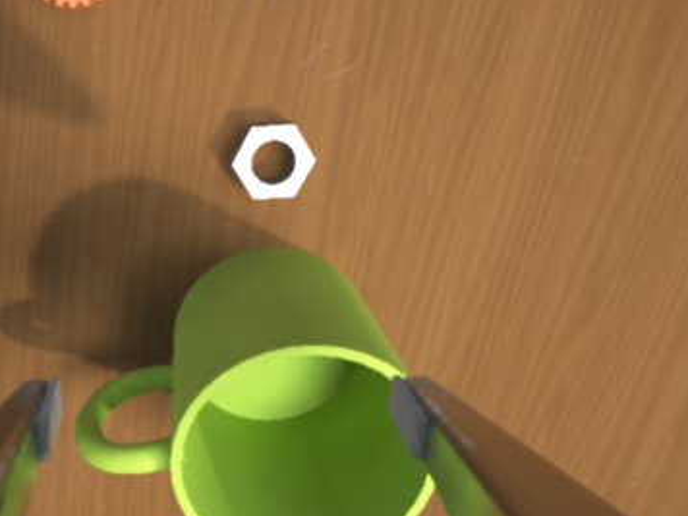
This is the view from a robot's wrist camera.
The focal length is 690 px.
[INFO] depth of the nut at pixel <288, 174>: 26.2 cm
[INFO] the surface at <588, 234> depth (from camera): 30.7 cm
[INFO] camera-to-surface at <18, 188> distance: 24.8 cm
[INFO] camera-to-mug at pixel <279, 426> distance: 29.7 cm
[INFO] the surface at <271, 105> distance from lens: 26.1 cm
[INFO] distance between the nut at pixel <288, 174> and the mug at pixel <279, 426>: 10.9 cm
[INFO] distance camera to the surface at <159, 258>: 27.0 cm
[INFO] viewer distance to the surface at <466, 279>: 30.3 cm
